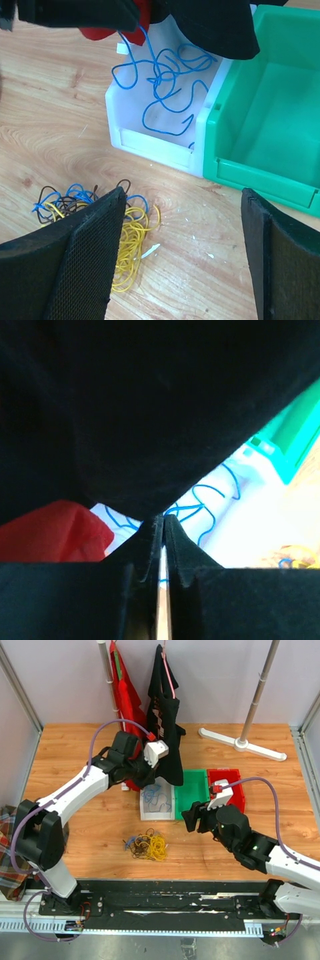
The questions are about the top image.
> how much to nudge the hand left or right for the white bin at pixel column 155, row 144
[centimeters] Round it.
left by 4 cm
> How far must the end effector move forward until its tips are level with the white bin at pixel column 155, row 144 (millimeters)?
129 mm
